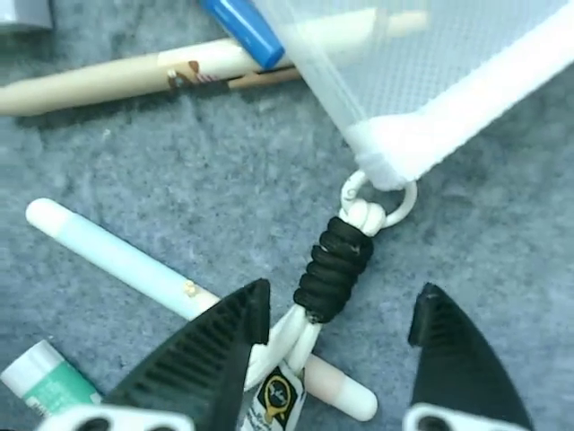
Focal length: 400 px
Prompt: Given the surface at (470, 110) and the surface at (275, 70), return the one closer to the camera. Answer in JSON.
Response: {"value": "surface at (470, 110)"}

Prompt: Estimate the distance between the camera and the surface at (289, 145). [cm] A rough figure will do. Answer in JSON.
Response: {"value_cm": 13}

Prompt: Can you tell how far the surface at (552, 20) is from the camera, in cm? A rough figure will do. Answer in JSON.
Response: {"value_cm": 11}

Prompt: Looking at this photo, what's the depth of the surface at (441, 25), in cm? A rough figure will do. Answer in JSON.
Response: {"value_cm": 11}

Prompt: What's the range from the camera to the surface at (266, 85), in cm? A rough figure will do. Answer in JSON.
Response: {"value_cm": 12}

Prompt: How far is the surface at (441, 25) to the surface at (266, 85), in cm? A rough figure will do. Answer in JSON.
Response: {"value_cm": 5}

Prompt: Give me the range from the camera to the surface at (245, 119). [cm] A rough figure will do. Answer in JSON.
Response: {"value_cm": 13}

